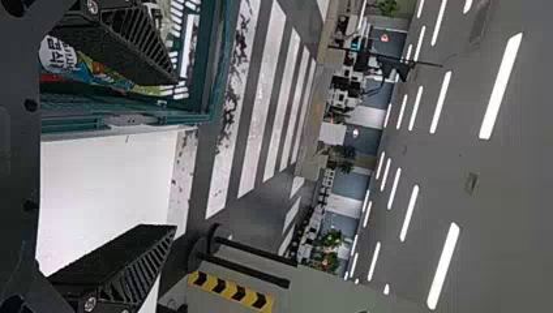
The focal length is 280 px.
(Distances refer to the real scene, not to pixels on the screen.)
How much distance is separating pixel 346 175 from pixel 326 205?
1.834 m

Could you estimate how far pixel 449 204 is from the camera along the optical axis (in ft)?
13.433

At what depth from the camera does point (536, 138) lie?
2.543 m

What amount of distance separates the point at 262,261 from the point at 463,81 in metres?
4.426

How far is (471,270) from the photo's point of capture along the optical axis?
307.0 cm

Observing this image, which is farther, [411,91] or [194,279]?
[411,91]

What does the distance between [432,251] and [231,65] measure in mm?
4061

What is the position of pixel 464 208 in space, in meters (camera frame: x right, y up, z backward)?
(2.404, -0.676, -3.582)

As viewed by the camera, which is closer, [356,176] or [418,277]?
[418,277]

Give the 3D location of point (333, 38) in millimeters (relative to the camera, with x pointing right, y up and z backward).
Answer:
(1275, 2638, -6359)

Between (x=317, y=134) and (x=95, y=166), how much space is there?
7.757 metres

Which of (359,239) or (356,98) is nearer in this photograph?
(356,98)

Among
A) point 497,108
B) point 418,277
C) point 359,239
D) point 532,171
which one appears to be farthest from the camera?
point 359,239

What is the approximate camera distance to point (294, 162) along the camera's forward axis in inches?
250.69

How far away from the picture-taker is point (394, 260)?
631.5 cm

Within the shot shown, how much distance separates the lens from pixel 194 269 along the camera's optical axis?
2.542 metres

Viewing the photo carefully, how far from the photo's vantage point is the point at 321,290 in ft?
8.875

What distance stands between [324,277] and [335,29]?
590.4 centimetres

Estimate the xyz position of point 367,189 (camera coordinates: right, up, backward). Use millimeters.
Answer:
(4481, -1715, -14005)

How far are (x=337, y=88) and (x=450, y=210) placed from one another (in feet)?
18.594

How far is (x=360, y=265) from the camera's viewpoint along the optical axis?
10607 mm

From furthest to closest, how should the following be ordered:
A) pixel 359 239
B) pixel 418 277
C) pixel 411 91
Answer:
pixel 359 239, pixel 411 91, pixel 418 277

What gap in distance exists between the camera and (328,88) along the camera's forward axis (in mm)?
7914
